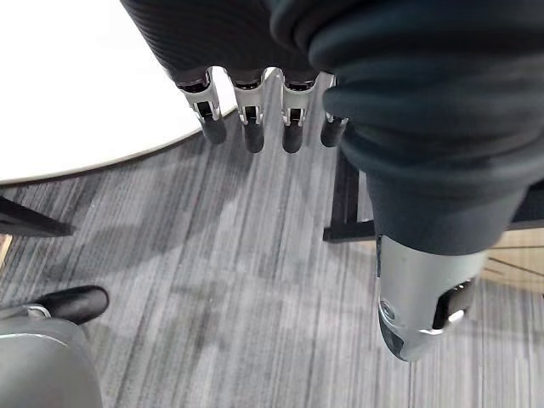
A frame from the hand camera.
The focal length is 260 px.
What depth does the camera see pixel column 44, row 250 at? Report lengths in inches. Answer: 21.2 inches.
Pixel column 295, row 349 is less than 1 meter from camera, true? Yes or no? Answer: Yes.
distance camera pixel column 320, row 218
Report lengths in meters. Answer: 0.761 meters.
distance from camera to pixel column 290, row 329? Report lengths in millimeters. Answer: 671 millimeters.
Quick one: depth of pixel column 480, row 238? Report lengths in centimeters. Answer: 6.4 centimeters.
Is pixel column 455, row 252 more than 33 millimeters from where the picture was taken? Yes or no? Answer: Yes.
